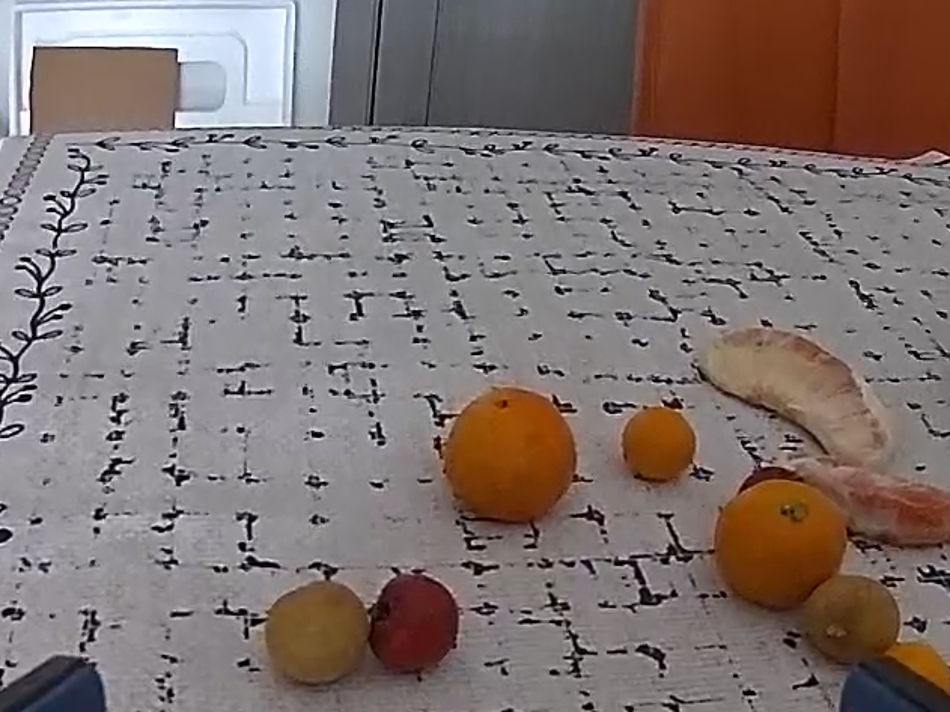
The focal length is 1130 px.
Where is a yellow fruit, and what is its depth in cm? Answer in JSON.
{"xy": [777, 535], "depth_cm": 31.7}
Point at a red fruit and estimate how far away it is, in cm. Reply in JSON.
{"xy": [417, 608], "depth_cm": 28.9}
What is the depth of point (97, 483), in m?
0.339
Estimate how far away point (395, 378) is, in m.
0.409
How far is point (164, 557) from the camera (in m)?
0.316
